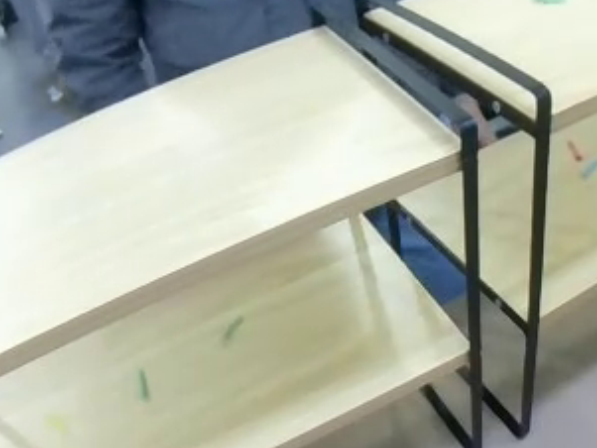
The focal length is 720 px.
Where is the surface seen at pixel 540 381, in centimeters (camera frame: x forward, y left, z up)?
(65.6, -23.4, -14.9)

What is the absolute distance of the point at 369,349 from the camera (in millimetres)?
531

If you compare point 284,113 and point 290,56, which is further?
point 290,56

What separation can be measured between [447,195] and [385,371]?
0.671ft

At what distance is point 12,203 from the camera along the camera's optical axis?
0.447 metres

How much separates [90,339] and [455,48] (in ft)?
1.241

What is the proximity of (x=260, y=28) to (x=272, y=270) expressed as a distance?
0.806 ft

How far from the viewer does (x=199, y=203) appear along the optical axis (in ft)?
1.323

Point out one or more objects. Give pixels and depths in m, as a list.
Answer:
- shelves [118, 213]: 0.414 m

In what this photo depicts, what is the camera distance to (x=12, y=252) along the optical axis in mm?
409

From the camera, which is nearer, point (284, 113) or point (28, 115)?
point (284, 113)

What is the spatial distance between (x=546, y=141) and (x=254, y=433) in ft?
0.926

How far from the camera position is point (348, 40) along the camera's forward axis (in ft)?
1.623

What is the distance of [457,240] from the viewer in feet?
1.965

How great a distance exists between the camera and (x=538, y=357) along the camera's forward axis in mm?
675

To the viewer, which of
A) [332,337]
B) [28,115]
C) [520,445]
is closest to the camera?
[332,337]

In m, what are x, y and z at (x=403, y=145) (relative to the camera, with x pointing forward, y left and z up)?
(0.402, -0.058, 0.045)

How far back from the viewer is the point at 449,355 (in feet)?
1.674
